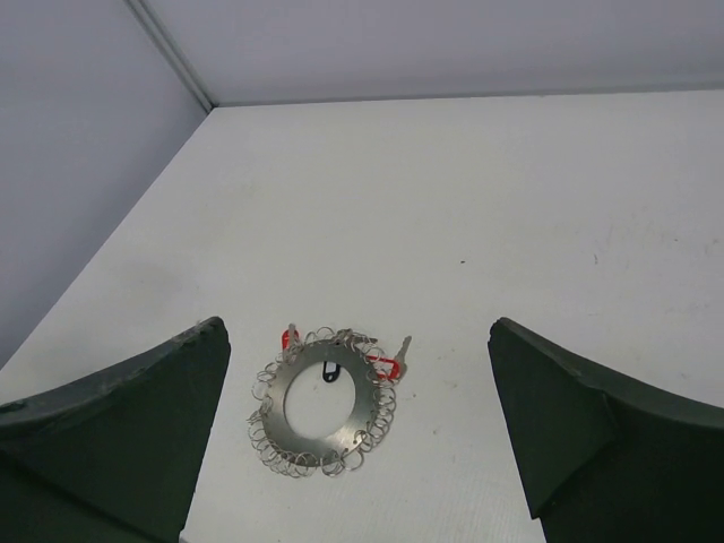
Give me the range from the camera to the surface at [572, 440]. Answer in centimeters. 9.2 cm
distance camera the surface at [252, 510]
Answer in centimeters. 43.9 cm
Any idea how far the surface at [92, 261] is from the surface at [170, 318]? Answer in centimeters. 26.9 cm
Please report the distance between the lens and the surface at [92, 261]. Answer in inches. 30.8 in
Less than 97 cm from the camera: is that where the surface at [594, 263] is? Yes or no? Yes
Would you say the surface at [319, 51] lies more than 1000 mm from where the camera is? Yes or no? No
